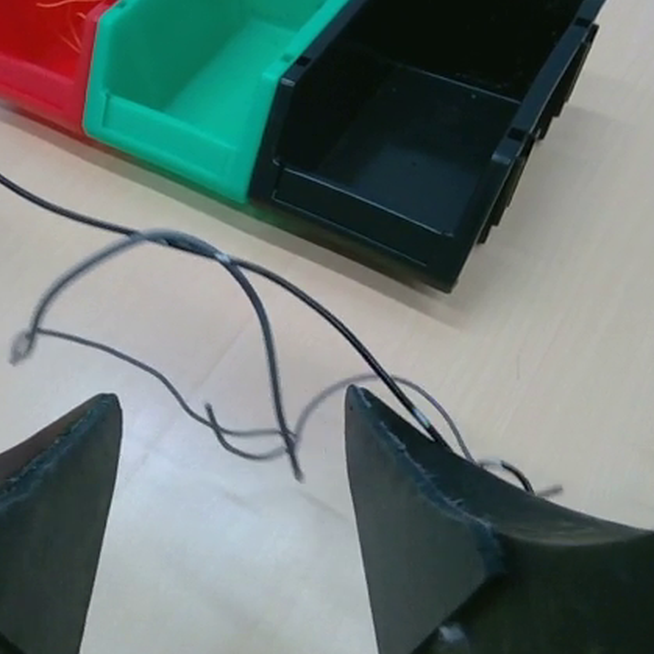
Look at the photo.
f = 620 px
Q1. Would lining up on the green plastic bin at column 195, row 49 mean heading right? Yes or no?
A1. no

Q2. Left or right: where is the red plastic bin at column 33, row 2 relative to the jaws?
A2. left

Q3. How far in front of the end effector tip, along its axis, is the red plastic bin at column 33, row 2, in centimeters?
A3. roughly 36.7 cm

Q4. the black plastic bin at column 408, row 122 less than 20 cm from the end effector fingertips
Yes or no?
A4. no

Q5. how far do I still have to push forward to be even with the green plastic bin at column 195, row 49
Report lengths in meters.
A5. roughly 0.330 m

